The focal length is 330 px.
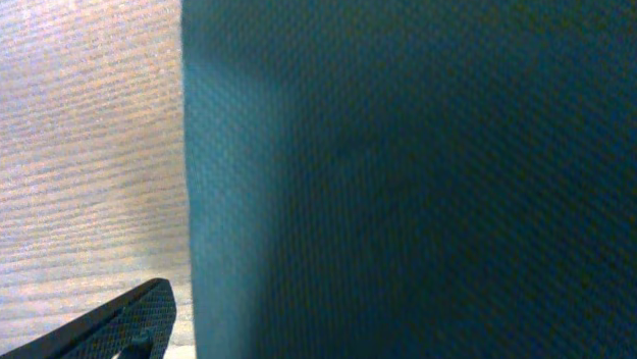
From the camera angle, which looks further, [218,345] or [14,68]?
[14,68]

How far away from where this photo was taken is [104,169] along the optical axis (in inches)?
5.51

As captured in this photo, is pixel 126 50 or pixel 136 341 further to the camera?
pixel 126 50

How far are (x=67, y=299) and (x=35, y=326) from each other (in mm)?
20

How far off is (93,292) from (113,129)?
69 millimetres

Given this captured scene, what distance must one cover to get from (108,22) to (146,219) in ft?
0.282

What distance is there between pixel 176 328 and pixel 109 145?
0.265 ft

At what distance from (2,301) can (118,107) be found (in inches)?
3.96

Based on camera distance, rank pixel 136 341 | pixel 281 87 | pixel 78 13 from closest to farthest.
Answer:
pixel 136 341 → pixel 281 87 → pixel 78 13

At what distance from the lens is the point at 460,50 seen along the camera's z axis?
0.114m

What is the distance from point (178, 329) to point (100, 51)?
121mm

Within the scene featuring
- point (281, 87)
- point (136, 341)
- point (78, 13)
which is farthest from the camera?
point (78, 13)

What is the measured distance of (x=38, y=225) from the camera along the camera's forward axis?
0.475ft

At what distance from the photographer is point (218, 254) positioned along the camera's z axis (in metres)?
0.128

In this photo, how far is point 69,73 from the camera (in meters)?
0.145

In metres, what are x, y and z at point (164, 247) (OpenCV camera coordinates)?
(-0.062, 0.027, 0.134)

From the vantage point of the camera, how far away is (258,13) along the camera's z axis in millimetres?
128

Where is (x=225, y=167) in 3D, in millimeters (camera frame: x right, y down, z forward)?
(-36, -4, 128)

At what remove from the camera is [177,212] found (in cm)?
13.3

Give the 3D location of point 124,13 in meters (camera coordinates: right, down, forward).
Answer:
(-0.082, -0.070, 0.141)

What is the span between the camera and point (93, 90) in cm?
14.2

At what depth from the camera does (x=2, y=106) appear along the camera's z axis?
0.492 feet

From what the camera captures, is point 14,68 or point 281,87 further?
point 14,68
